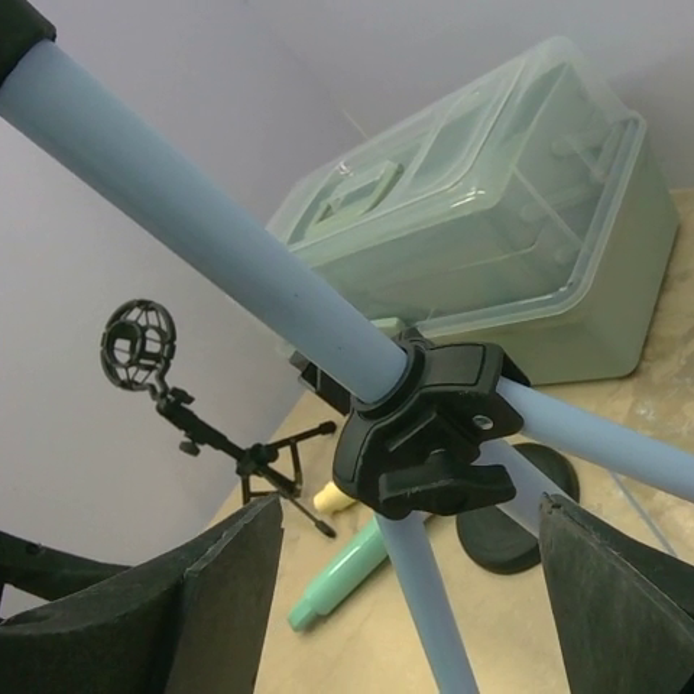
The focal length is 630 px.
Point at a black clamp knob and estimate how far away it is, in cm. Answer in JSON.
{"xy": [414, 434], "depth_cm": 17.1}
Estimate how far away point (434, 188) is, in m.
0.454
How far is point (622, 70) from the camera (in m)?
0.549
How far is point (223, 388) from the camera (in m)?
0.860
